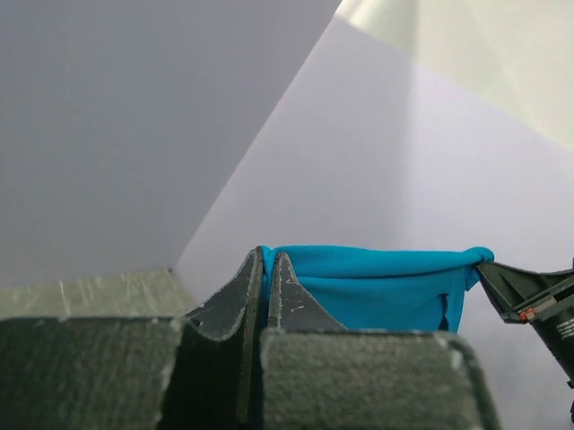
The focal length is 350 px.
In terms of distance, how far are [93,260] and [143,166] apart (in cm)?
27.5

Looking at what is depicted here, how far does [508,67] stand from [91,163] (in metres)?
0.96

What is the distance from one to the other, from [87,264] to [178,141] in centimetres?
37.1

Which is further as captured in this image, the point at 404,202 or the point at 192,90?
the point at 404,202

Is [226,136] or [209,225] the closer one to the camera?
[226,136]

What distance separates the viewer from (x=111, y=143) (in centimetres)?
66.6

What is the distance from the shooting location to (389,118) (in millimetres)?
851

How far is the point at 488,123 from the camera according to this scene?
768 mm

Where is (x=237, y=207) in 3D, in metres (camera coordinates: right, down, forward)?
(-0.141, -0.029, 1.024)

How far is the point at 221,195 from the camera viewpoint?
1051 millimetres

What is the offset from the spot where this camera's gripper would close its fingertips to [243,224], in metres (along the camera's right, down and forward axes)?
(-0.115, 0.003, 0.863)

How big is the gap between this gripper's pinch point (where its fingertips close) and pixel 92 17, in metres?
0.55

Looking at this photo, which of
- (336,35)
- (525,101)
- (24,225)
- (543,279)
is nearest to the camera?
(543,279)

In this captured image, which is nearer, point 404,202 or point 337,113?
point 404,202

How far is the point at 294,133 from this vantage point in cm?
95.0

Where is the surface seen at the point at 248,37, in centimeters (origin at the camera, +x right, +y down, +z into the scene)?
(-7.8, -38.2, 74.0)

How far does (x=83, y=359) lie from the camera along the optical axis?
0.03 meters

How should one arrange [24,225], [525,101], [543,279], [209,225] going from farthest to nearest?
[209,225] → [525,101] → [24,225] → [543,279]

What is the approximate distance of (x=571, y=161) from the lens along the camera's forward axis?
0.70 meters

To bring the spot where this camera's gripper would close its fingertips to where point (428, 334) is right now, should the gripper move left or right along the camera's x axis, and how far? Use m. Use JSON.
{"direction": "right", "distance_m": 0.019}

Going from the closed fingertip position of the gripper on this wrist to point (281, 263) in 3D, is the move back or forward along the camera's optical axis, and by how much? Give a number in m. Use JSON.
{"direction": "back", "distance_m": 0.023}

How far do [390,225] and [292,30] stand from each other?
51.6cm

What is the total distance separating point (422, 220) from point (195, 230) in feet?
2.13

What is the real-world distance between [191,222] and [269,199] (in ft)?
0.81

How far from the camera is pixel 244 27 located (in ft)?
2.35

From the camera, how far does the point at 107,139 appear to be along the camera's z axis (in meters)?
0.65

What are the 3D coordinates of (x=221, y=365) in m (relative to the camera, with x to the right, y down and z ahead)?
(-0.009, 0.021, 0.049)
